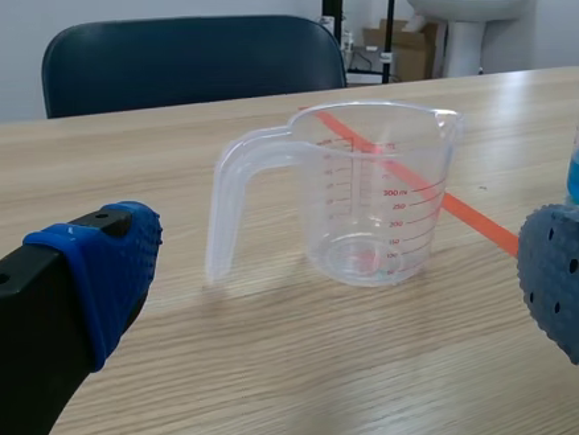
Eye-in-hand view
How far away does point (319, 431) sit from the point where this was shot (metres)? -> Approx. 0.207 metres
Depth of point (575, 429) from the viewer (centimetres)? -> Approx. 20.8 centimetres
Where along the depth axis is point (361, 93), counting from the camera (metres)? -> Approx. 0.687 metres
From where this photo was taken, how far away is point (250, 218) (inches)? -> Approx. 14.6 inches
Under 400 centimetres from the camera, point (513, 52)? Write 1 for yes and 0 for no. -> 1
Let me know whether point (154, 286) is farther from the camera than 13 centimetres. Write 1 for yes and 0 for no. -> 1
